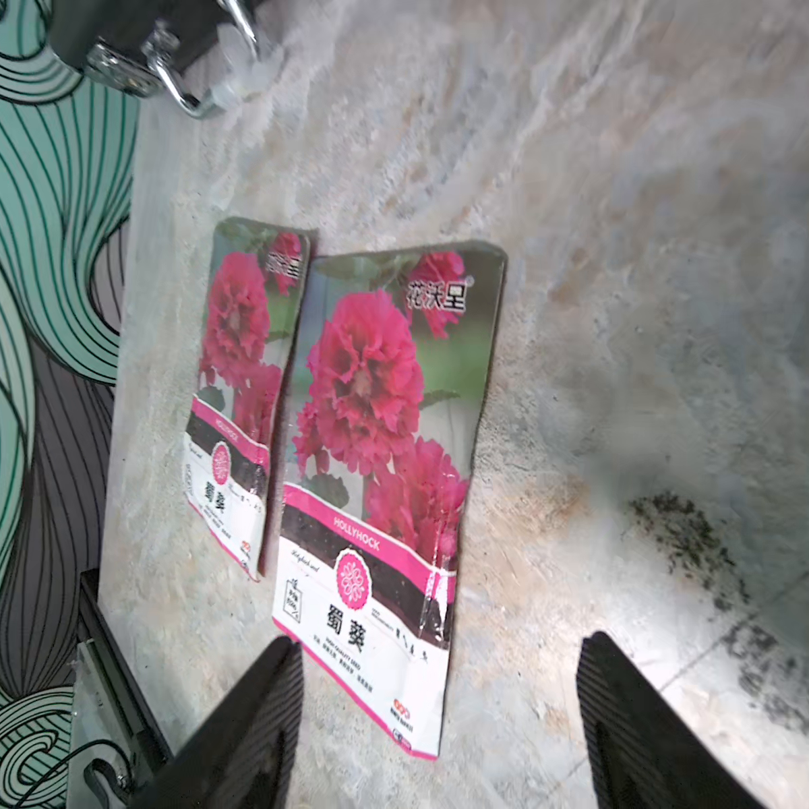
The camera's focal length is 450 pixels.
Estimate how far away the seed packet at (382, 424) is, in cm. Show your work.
True size ≈ 17.4 cm
Opposite edges: (346, 689), (406, 250)
Size in pixels = √((406 − 346)² + (689 − 250)²) = 443 px
Distance = focal length × true size / size in pixels = 450 × 17.4 / 443 = 17.7 cm
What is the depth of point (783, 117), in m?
0.105
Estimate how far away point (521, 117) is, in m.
0.149
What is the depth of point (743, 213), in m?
0.110
